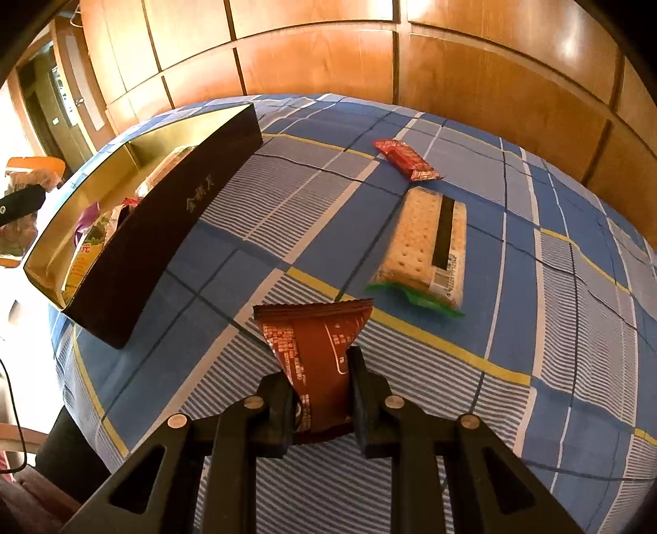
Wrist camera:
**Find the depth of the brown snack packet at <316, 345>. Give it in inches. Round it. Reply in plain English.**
The estimated depth of the brown snack packet at <316, 345> from the camera is 4 inches.

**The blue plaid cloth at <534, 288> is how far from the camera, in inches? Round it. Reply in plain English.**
Seen from the camera, the blue plaid cloth at <534, 288> lies at a depth of 5 inches.

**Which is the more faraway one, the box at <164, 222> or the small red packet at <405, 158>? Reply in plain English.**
Of the pair the box at <164, 222> and the small red packet at <405, 158>, the one farther out is the small red packet.

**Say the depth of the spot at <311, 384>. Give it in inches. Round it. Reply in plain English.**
The spot at <311, 384> appears at a camera distance of 4 inches.

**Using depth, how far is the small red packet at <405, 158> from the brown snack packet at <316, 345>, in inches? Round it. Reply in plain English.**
The vector from the small red packet at <405, 158> to the brown snack packet at <316, 345> has a length of 8 inches.

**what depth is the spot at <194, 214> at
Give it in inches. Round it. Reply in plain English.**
The image puts the spot at <194, 214> at a depth of 7 inches.

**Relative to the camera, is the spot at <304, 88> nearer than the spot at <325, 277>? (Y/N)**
N

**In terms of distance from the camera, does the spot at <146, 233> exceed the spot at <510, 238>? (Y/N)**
N

